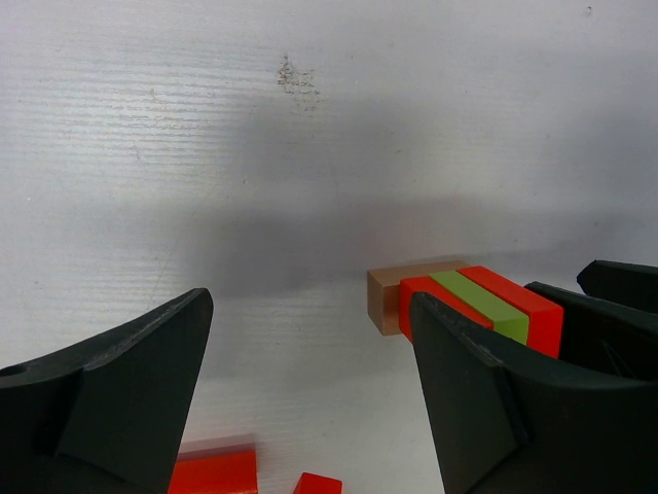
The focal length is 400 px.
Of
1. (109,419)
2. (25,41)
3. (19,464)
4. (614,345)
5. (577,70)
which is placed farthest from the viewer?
(577,70)

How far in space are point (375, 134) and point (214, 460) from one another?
0.575 ft

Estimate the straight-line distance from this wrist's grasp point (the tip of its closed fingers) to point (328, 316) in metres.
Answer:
0.052

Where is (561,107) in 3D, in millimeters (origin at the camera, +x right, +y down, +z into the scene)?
(115, -71, 193)

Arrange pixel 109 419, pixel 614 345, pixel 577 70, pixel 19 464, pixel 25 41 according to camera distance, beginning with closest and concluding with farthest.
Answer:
pixel 19 464 → pixel 109 419 → pixel 614 345 → pixel 25 41 → pixel 577 70

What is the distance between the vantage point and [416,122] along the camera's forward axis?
0.182 metres

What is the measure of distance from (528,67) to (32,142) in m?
0.216

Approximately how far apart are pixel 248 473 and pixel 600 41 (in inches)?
10.48

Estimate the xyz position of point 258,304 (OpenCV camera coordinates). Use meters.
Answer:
(-0.031, 0.024, 0.190)

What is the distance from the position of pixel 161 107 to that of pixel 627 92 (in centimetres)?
22.0

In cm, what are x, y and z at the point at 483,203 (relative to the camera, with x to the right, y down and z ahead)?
(7.9, -2.5, 19.8)

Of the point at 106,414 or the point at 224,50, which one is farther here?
the point at 224,50

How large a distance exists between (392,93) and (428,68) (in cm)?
1.9

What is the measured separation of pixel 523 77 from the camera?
0.608ft

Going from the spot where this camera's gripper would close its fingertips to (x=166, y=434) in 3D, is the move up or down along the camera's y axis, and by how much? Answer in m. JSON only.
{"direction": "down", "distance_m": 0.033}

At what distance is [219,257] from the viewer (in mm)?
181

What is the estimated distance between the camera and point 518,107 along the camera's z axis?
18.9 cm

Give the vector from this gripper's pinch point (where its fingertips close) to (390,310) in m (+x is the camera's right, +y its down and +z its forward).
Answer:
(0.034, 0.008, 0.026)

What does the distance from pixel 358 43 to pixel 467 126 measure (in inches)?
2.46

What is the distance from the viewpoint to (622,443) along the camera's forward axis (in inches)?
1.93

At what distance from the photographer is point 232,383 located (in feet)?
0.650

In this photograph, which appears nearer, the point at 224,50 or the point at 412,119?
the point at 224,50

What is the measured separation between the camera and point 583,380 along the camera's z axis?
67 mm

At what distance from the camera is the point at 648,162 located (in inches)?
8.25

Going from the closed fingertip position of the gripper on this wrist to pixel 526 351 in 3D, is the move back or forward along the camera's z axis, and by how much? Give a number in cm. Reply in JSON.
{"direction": "back", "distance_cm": 6.1}

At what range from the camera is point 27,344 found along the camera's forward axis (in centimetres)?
17.5

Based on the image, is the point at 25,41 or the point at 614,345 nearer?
the point at 614,345
